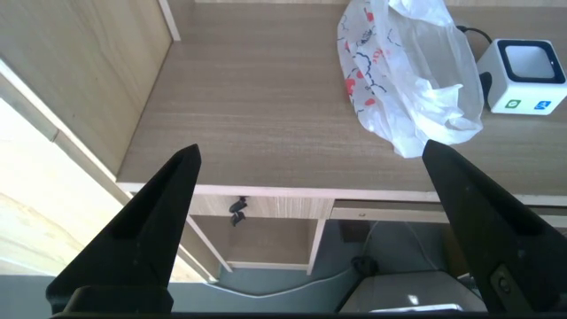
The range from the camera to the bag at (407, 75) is 35.1 centimeters.
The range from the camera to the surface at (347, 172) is 40.8 centimeters.
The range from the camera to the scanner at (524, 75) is 44.1 centimeters.
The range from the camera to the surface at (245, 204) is 43.9 centimeters.
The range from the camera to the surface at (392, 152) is 42.8 centimeters.
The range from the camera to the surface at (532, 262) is 7.1 centimeters.
